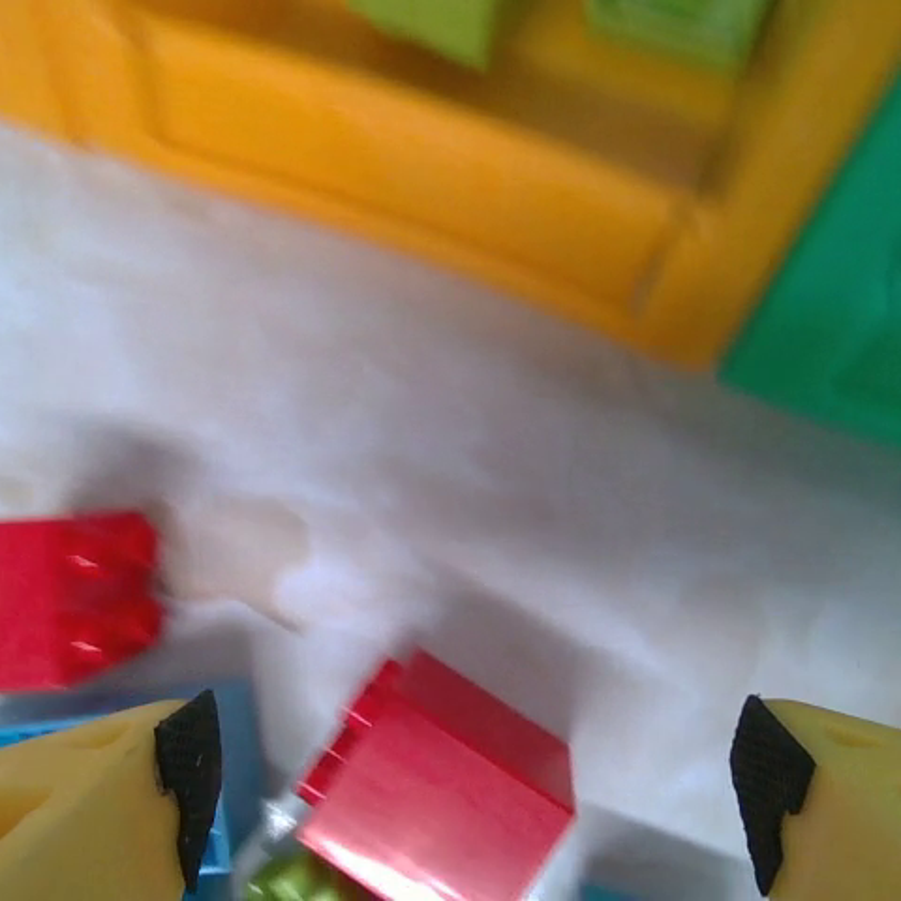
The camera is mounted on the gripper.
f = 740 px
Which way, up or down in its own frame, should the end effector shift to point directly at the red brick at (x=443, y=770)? Down.
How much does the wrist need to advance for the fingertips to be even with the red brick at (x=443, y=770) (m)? 0.021 m.
